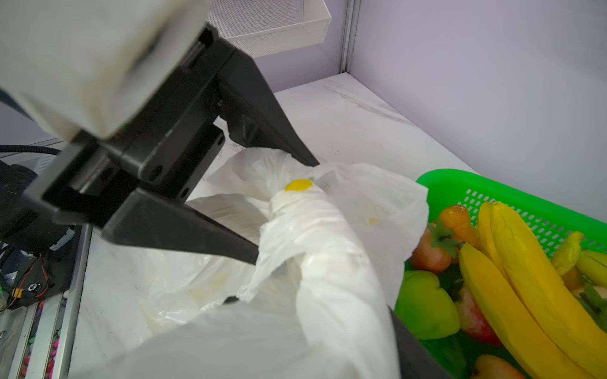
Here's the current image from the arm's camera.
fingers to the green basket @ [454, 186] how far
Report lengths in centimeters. 31.1
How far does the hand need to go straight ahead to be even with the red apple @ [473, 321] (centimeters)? 8.4
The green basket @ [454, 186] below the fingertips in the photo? no
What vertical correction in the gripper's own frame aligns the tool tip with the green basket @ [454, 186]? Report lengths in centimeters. down: 5.4
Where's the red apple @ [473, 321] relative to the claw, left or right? right
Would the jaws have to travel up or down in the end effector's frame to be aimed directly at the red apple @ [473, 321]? down
